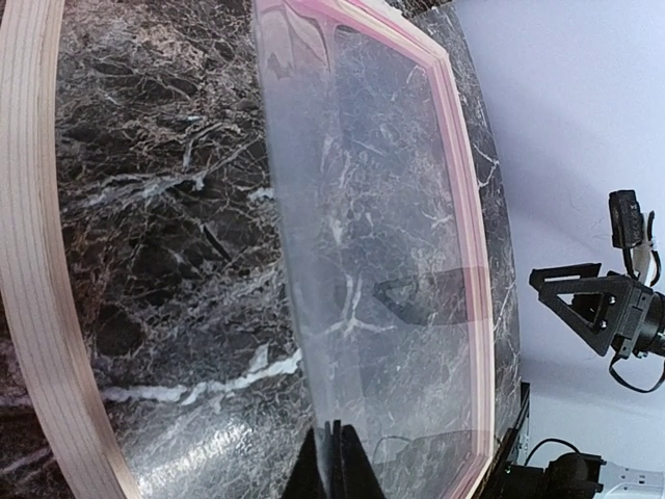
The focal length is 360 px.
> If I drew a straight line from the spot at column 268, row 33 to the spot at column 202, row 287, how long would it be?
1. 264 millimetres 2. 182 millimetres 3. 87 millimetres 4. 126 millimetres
4. 126 millimetres
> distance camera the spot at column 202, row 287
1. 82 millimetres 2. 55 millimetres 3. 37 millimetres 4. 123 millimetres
4. 123 millimetres
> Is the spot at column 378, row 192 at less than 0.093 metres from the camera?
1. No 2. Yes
1. No
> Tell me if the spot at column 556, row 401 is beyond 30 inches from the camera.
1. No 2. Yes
1. No
